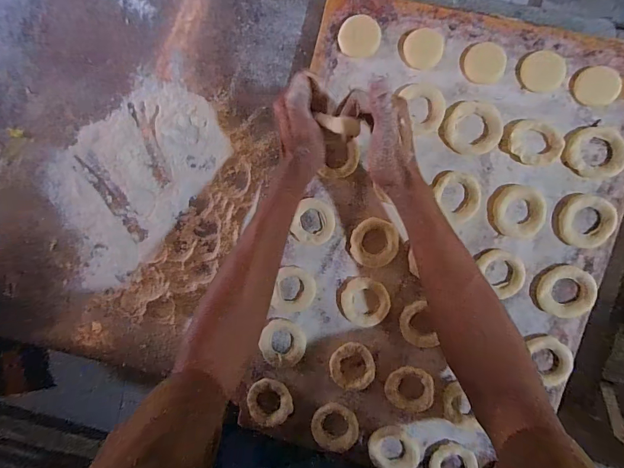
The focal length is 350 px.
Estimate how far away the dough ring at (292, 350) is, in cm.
48.5
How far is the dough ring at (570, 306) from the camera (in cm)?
43.7
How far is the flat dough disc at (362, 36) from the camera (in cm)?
44.3
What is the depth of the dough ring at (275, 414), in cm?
48.9
